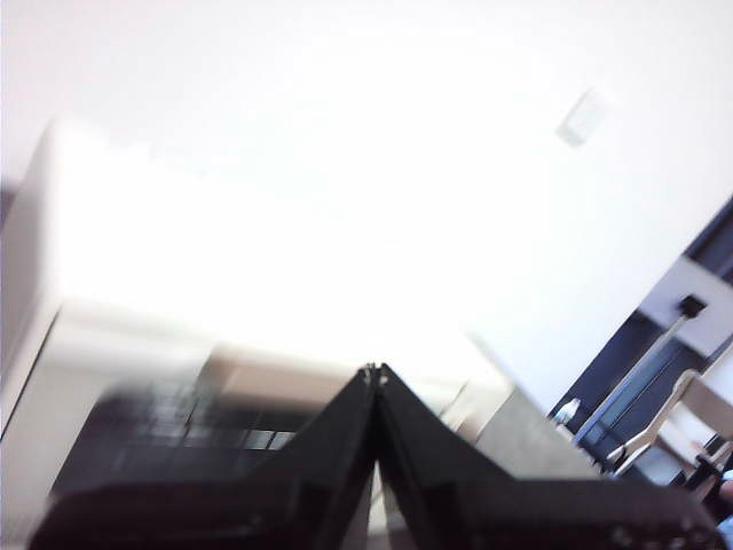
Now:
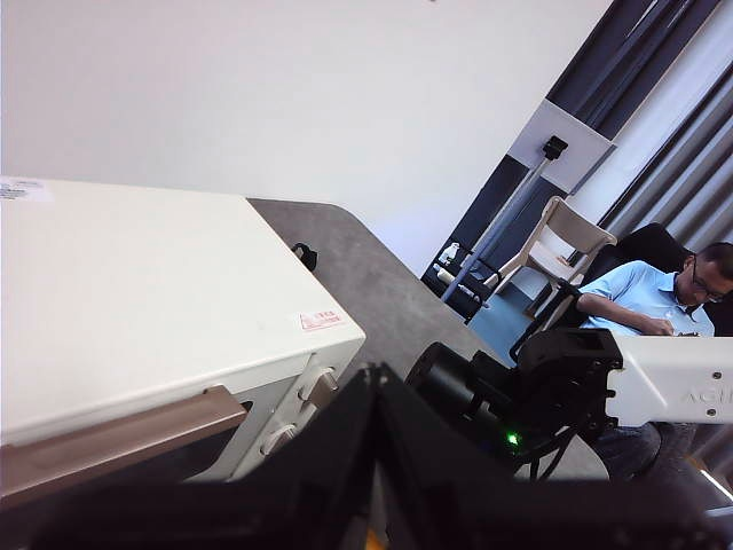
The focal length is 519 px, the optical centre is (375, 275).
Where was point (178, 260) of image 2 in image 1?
[360, 284]
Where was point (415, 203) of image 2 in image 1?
[539, 340]
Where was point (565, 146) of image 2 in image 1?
[704, 305]
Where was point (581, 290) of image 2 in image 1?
[723, 476]
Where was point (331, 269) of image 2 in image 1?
hidden
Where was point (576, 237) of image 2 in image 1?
[716, 420]
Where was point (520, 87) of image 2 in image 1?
[656, 240]
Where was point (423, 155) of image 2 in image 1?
[552, 291]
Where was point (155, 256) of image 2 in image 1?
[343, 276]
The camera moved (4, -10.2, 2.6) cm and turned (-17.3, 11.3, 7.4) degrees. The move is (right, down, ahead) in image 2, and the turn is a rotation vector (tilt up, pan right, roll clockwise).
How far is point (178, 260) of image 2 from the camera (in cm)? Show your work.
Match in image 1: (360, 284)
Lens distortion: small
Corrected for the turn = (360, 284) rotated by (17.3, -11.3, -7.4) degrees = (243, 130)
Disparity in y = 130 - 260 = -130 px
Pixels from centre = 130 - 275 = -145 px
Depth = (focal length · move down - pixels from centre · move ahead) / disparity = (519 · (-10.2) - (-145) · 2.6) / (-130) = (-5293.8 - (-377)) / (-130) = -4916.8 / (-130) = 37.8 cm
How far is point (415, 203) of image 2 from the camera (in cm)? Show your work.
Match in image 1: (539, 340)
Lens distortion: small
Corrected for the turn = (539, 340) rotated by (17.3, -11.3, -7.4) degrees = (429, 168)
Disparity in y = 168 - 203 = -35 px
Pixels from centre = 168 - 275 = -107 px
Depth = (focal length · move down - pixels from centre · move ahead) / disparity = (519 · (-10.2) - (-107) · 2.6) / (-35) = (-5293.8 - (-278.2)) / (-35) = -5015.6 / (-35) = 143.3 cm
